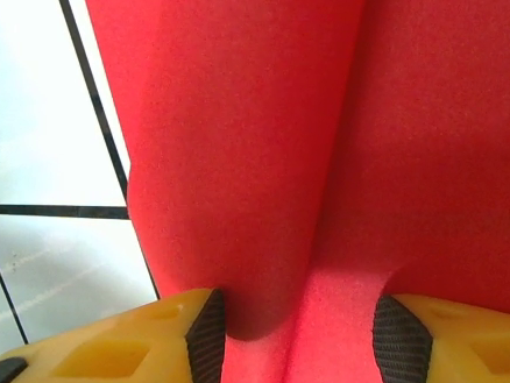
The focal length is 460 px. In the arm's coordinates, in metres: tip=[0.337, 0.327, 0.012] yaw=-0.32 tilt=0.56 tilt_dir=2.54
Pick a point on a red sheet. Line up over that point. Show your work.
Red sheet: pixel (474, 178)
Where the gripper would land: (308, 309)
Gap right in the image ~ 0.028 m
Gap up in the image ~ 0.033 m
Image right, in the arm's axes = (cos(yaw), sin(yaw)) = (cos(-0.32), sin(-0.32)) = (0.949, -0.315)
Image up, in the arm's axes = (-sin(yaw), cos(yaw)) = (0.315, 0.949)
Move = gap right * image right + gap up * image up = 0.028 * (0.949, -0.315) + 0.033 * (0.315, 0.949) = (0.037, 0.022) m
Target = tip + move = (0.337, 0.327) + (0.037, 0.022) = (0.374, 0.349) m
Length of the move = sqrt(0.037**2 + 0.022**2) = 0.043 m
Lined up before the move (within 0.02 m)? 0.043 >= 0.02, so no
